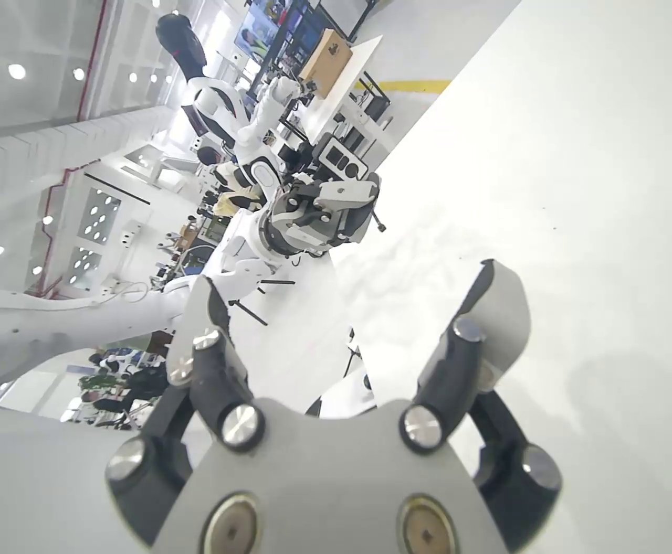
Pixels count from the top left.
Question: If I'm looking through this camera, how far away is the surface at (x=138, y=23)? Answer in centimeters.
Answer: 345.7 cm

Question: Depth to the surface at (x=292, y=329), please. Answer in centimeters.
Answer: 197.8 cm

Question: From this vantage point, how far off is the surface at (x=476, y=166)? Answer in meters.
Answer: 0.328 m

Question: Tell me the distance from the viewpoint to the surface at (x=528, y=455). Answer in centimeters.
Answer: 6.6 cm

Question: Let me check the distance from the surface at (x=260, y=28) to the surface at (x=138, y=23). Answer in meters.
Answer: 2.034 m

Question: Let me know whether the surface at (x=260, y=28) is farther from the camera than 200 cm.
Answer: Yes

